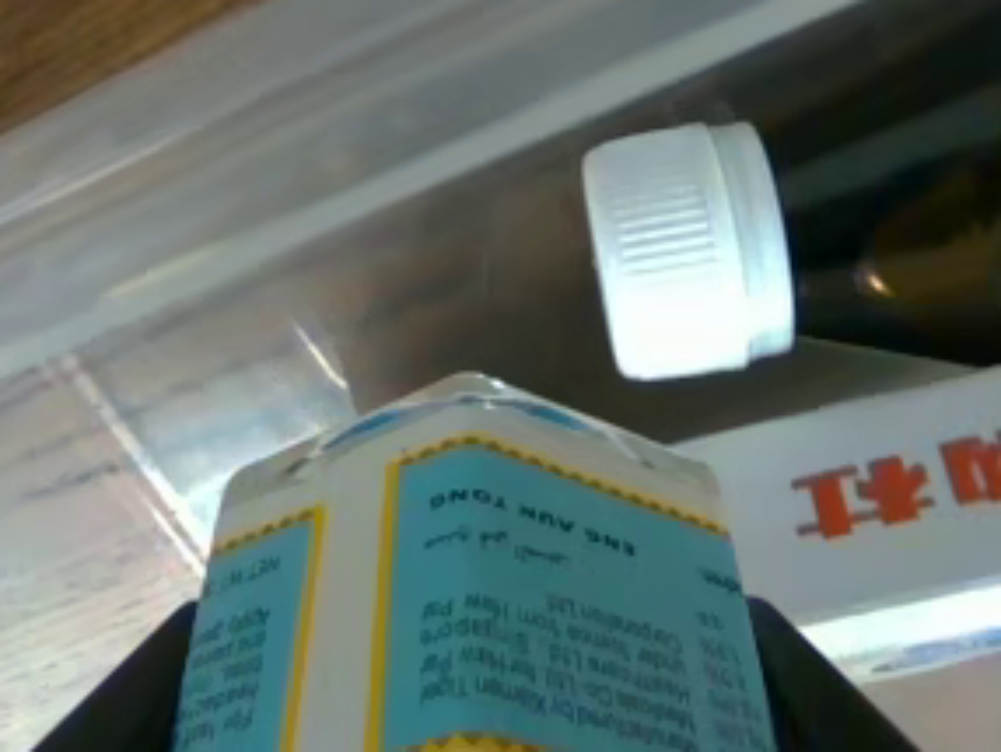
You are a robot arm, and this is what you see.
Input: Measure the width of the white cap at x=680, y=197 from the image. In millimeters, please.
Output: 21 millimeters, roughly.
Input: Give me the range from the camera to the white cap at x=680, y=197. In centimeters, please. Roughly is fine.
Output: I'd estimate 13 centimeters.
